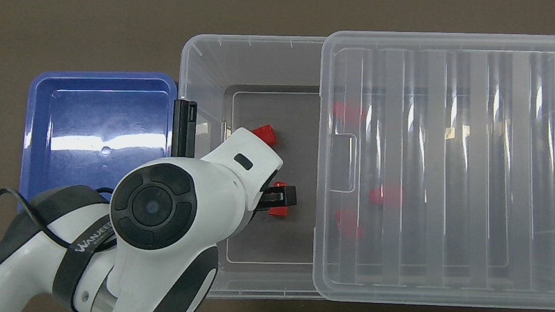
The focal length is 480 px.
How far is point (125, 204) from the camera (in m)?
0.380
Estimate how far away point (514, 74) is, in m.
0.703
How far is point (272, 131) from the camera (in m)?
0.856
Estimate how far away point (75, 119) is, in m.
0.867
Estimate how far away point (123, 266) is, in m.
0.394
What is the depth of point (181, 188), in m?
0.385
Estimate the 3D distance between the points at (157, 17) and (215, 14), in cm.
10.8
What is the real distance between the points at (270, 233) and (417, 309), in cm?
28.9
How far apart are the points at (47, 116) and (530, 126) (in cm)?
81.8
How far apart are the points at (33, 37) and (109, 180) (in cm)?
31.3
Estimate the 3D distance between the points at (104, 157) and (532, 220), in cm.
71.5
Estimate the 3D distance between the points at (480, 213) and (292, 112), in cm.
38.2
